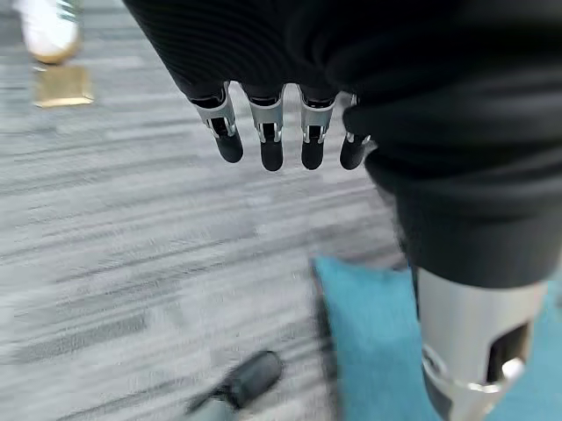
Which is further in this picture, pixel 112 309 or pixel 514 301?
pixel 112 309

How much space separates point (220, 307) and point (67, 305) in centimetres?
31.3

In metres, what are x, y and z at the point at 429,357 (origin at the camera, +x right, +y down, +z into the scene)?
(0.042, 0.039, 0.081)

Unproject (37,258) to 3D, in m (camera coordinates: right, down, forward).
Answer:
(-0.545, 0.070, 0.600)

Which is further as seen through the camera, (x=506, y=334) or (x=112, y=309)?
(x=112, y=309)

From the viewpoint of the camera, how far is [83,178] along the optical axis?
0.691 m

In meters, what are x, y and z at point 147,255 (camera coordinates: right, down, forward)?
(-0.321, 0.068, 0.636)

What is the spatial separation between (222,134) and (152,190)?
62.2 centimetres

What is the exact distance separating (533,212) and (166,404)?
2.148 ft

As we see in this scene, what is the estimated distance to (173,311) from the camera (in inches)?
23.52

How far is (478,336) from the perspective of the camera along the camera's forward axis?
68mm

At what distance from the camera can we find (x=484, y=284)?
2.45 inches

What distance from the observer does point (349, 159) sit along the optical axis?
0.635 feet

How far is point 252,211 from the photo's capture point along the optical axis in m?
0.717

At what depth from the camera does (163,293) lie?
60.8 cm

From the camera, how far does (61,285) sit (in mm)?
587

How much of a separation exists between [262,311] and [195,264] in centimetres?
19.1

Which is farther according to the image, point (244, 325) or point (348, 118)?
point (244, 325)

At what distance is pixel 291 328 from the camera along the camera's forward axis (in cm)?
60.6

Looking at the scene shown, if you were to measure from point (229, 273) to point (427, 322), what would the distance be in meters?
0.600
